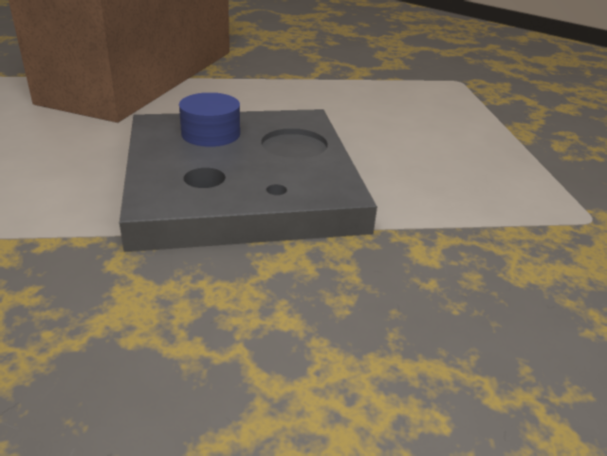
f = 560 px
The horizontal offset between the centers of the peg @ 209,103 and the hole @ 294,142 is 6.4 cm.
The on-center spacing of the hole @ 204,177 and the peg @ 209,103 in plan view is 6.7 cm.
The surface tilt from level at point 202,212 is 2°.
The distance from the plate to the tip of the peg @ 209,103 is 2.4 cm.
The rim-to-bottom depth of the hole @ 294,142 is 0.5 cm.
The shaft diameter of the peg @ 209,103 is 4.4 cm.
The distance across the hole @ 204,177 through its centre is 2.7 cm.
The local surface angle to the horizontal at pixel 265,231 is 90°.
